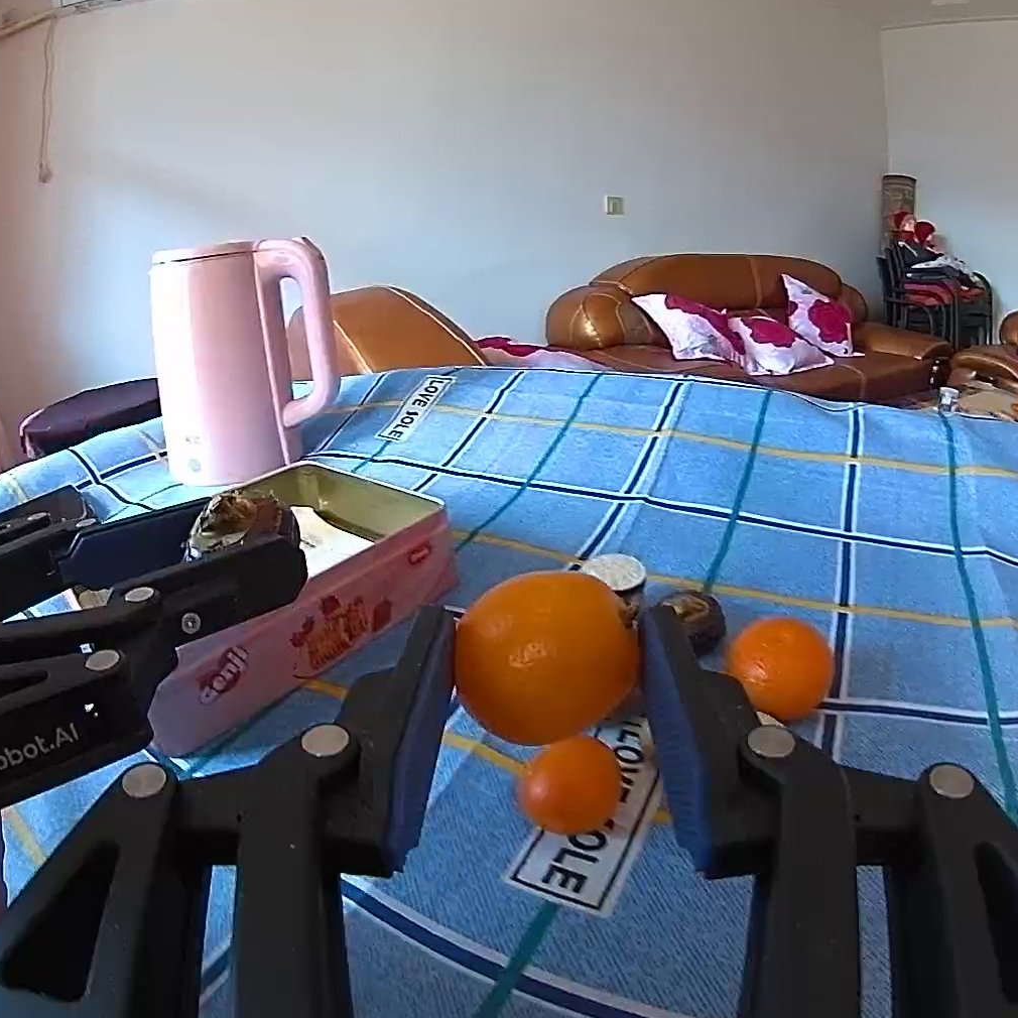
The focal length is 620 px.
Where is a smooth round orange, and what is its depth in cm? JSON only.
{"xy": [547, 657], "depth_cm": 10.6}
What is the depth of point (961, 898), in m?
0.040
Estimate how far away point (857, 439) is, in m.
0.428
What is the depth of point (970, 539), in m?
0.337
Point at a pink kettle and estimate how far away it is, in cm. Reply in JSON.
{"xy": [234, 416], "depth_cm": 50.1}
